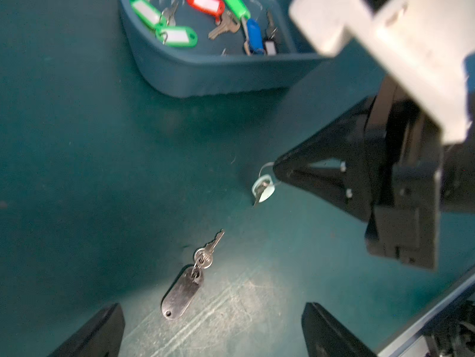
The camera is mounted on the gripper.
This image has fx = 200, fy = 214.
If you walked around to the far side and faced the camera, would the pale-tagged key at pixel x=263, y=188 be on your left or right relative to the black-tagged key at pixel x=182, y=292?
left
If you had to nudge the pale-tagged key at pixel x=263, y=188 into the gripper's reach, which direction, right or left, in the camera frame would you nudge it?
left
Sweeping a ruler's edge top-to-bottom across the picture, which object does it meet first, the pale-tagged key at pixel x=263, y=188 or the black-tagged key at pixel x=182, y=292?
the pale-tagged key
